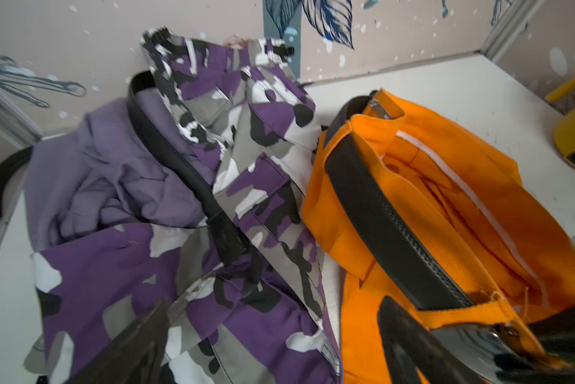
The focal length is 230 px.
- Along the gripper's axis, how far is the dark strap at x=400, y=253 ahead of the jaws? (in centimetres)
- ~5.4 cm
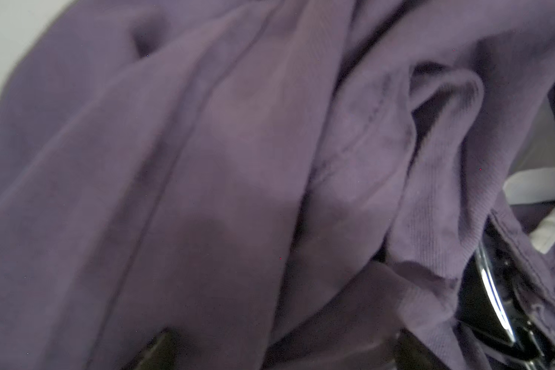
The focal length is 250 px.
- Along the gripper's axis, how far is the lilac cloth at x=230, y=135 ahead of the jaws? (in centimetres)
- ~3.1 cm
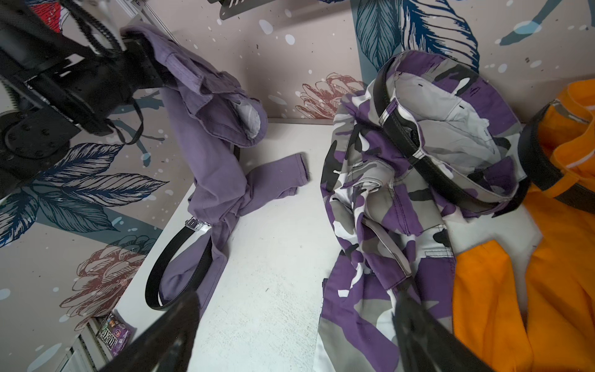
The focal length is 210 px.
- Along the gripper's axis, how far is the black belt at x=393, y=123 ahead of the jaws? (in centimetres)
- ~27.1 cm
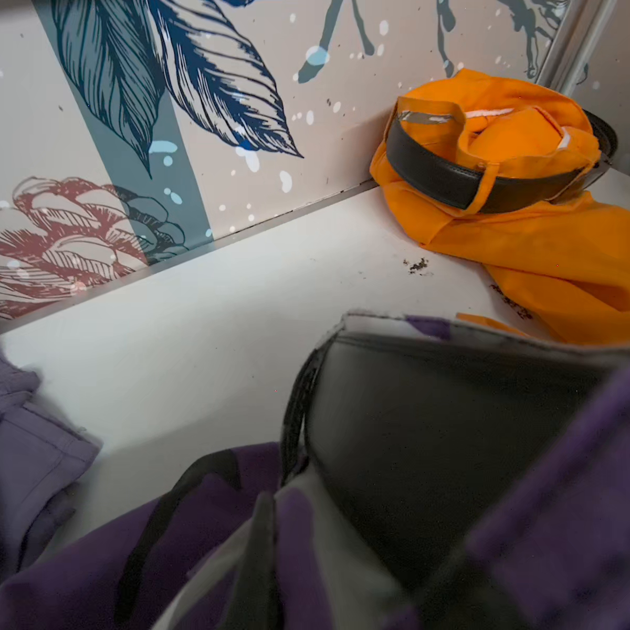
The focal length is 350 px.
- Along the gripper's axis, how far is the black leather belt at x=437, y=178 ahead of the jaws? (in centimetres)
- ~29.0 cm
